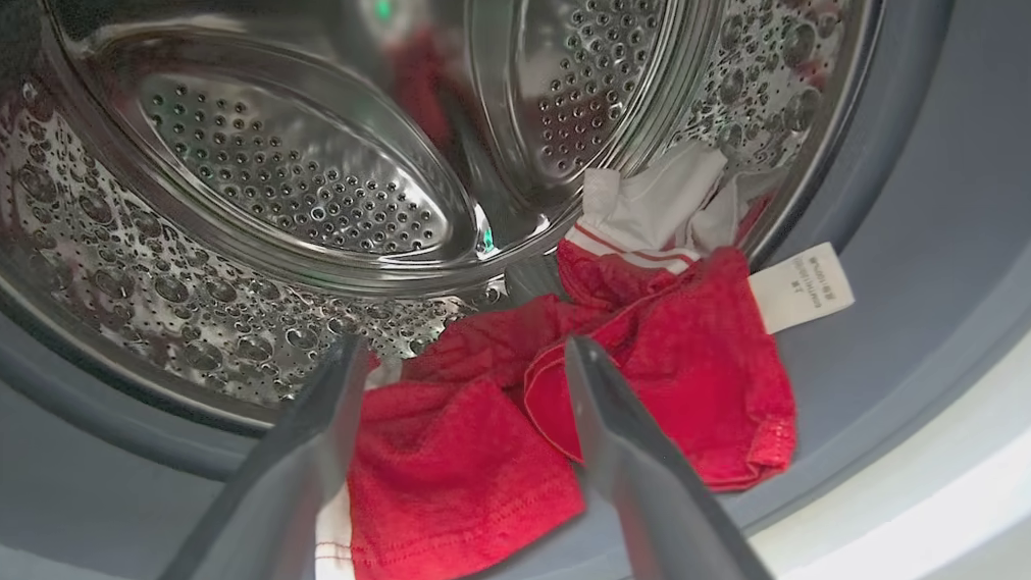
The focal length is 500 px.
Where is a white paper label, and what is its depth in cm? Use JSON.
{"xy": [798, 288], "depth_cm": 18.1}
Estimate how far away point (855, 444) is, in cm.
14.6
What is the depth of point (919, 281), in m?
0.136
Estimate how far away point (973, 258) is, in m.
0.119
